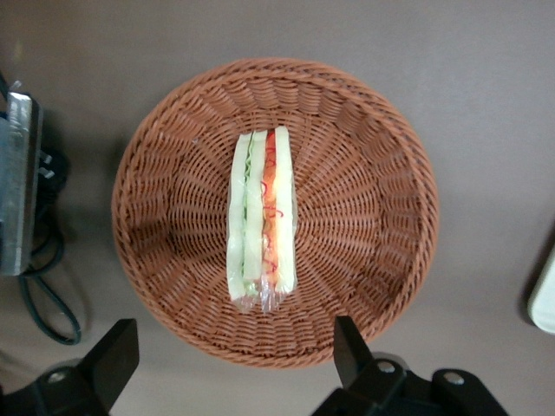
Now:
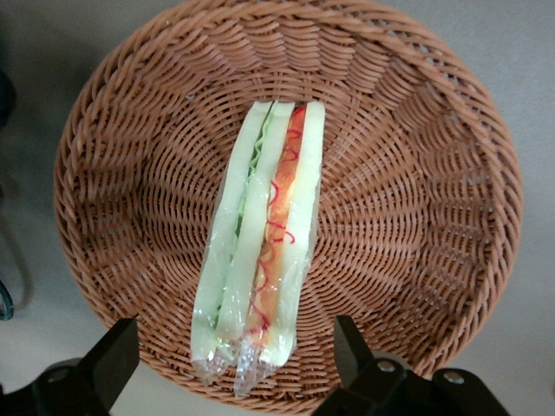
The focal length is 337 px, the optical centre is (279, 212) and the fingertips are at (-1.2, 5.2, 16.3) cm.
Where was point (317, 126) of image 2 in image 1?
[284, 142]
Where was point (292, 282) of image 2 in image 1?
[287, 240]
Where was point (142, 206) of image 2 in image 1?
[172, 227]
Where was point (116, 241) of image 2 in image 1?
[158, 255]
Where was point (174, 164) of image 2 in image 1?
[191, 190]
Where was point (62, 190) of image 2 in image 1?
[118, 220]
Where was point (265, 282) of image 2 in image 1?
[268, 242]
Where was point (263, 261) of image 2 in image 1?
[265, 231]
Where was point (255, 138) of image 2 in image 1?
[245, 157]
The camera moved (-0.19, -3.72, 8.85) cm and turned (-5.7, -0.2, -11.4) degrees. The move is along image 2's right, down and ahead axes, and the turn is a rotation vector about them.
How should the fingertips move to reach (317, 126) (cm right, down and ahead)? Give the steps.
Match in image 1: (284, 142)
Lens distortion: small
Without the rotation = (284, 142) rotated by (5.7, 0.2, 11.4) degrees = (303, 109)
Parallax in y = 109 − 126 = -17 px
Pixels from centre = 109 − 212 = -103 px
Depth = (focal length × move down − pixels from centre × move ahead) ÷ parallax = (337 × (-3.72) − (-103) × 8.85) ÷ (-17) = (-1253.64 − (-911.55)) ÷ (-17) = -342.09 ÷ (-17) = 20.1 cm
Right of the camera = (x − centre x) × depth ÷ focal length = (317 − 279) × 20.1 ÷ 337 = 2.3 cm
Down from the camera = (y − centre y) × depth ÷ focal length = (126 − 212) × 20.1 ÷ 337 = -5.1 cm
Offset = (right, down, depth) − fingertips = (2.3, -5.1, 20.1) − (-1.2, 5.2, 16.3) = (3.5, -10.3, 3.8) cm
Between the fingers? no
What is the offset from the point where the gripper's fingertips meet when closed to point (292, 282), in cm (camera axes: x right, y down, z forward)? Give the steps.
Match in image 1: (287, 240)
Lens distortion: small
Without the rotation = (287, 240) rotated by (5.7, 0.2, 11.4) degrees = (286, 208)
Parallax in y = 208 − 282 = -74 px
Pixels from centre = 208 − 212 = -4 px
Depth = (focal length × move down − pixels from centre × move ahead) ÷ parallax = (337 × (-3.72) − (-4) × 8.85) ÷ (-74) = (-1253.64 − (-35.4)) ÷ (-74) = -1218.24 ÷ (-74) = 16.5 cm
Right of the camera = (x − centre x) × depth ÷ focal length = (292 − 279) × 16.5 ÷ 337 = 0.6 cm
Down from the camera = (y − centre y) × depth ÷ focal length = (282 − 212) × 16.5 ÷ 337 = 3.4 cm
Offset = (right, down, depth) − fingertips = (0.6, 3.4, 16.5) − (-1.2, 5.2, 16.3) = (1.8, -1.8, 0.2) cm
Between the fingers? maybe
